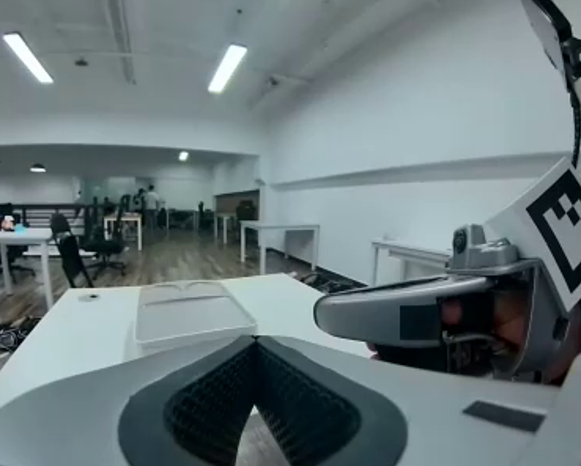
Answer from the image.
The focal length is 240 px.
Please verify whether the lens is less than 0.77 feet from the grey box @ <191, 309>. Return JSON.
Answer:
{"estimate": false}
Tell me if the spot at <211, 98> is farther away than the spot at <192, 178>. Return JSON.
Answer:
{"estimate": false}
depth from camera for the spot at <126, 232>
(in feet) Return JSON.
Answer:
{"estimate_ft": 15}
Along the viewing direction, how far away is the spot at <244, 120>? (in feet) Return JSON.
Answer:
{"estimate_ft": 15}
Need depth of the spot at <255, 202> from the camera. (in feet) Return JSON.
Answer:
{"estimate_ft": 18}
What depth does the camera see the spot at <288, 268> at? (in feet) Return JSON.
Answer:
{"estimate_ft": 12}
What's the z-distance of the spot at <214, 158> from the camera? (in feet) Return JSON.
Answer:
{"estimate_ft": 18}
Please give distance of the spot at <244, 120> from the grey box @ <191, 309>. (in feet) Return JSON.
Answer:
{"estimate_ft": 16}
